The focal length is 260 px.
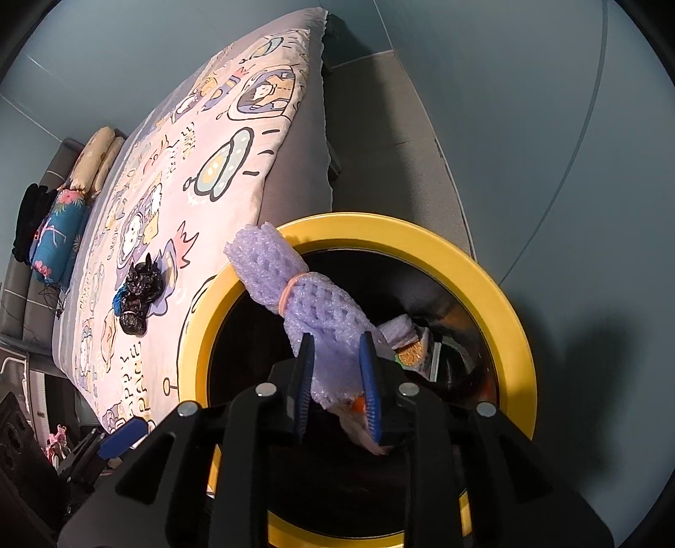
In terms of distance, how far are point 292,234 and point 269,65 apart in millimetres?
637

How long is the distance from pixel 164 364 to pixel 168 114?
3.678ft

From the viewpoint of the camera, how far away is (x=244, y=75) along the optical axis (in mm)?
537

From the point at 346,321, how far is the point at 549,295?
9.67 inches

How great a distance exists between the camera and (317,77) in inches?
23.89

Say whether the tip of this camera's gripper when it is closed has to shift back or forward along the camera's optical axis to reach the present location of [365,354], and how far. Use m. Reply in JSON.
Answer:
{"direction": "back", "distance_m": 0.031}

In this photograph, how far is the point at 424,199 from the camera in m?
0.745

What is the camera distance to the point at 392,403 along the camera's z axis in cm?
7.4

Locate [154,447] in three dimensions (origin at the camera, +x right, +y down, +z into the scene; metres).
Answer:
(-0.051, 0.048, 0.046)

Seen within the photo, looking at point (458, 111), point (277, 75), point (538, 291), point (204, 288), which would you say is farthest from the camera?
point (277, 75)

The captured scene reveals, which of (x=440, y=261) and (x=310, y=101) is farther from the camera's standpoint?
(x=310, y=101)

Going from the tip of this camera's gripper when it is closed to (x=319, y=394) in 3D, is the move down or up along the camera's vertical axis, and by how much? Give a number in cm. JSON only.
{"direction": "down", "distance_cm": 2.5}

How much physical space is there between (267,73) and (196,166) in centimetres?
30.9

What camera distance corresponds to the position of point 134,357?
35.6cm

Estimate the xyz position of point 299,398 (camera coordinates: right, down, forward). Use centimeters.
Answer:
(-1.2, 3.9, 7.5)

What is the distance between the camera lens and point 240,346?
8.98 inches

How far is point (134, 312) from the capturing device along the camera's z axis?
35.0 centimetres

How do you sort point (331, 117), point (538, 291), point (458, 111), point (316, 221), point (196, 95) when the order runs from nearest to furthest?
point (316, 221)
point (538, 291)
point (458, 111)
point (196, 95)
point (331, 117)

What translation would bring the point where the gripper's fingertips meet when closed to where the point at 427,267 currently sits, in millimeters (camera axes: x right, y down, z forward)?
(54, -41, 23)

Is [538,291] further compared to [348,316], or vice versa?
[538,291]

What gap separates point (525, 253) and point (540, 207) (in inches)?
3.46

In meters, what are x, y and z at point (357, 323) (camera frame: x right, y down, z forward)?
(0.010, 0.025, 0.130)

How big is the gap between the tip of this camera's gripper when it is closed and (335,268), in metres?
0.090

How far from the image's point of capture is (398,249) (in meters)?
0.159

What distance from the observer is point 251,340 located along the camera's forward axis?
23.5 cm

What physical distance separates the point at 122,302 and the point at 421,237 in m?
0.476

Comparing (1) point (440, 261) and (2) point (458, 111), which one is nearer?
(1) point (440, 261)
